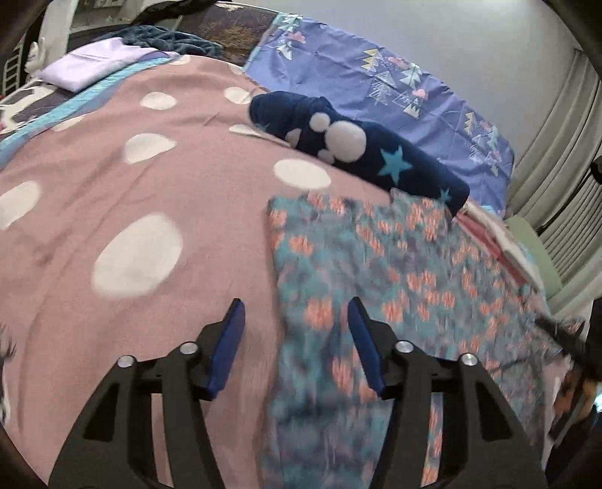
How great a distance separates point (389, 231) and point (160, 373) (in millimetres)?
228

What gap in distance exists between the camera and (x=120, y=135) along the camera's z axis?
0.710 ft

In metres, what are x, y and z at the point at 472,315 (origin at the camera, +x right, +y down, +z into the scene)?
(0.187, 0.074, 0.192)

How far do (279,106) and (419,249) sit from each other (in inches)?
10.91

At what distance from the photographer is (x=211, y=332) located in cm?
8.6

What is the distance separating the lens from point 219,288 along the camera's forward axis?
13.6cm

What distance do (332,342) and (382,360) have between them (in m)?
0.054

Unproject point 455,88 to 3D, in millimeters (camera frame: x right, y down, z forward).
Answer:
(842, -841, 810)

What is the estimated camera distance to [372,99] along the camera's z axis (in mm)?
790

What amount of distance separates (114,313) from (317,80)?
98.3 centimetres

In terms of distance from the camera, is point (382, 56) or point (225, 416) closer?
point (225, 416)

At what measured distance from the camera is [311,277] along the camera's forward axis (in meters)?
0.147

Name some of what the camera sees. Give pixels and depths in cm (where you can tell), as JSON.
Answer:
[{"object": "lilac folded cloth", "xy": [90, 63]}, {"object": "purple patterned pillow", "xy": [376, 79], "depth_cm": 75.7}, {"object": "dark blue blanket", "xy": [169, 38]}, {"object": "pink spotted bedcover", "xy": [131, 180], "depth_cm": 18.1}]

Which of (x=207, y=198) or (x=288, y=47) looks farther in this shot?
(x=288, y=47)

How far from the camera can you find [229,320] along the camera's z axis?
0.095 meters

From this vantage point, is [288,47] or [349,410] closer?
[349,410]

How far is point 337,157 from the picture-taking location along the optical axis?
32.8 centimetres

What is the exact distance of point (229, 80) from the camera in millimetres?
452
